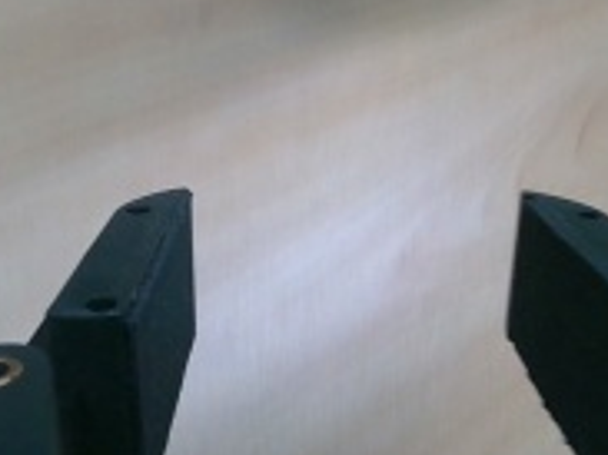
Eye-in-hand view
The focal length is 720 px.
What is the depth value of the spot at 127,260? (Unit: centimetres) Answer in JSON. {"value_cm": 8}
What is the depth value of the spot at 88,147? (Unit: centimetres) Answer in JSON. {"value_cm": 19}
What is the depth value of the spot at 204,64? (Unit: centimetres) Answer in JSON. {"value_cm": 22}
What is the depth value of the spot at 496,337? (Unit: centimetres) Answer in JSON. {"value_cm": 17}
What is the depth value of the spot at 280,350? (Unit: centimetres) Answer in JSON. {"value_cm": 16}
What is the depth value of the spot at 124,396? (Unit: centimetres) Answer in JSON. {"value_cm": 7}
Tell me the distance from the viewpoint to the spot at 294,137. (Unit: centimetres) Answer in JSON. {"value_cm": 20}
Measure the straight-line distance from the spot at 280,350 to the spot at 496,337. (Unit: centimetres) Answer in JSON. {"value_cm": 5}
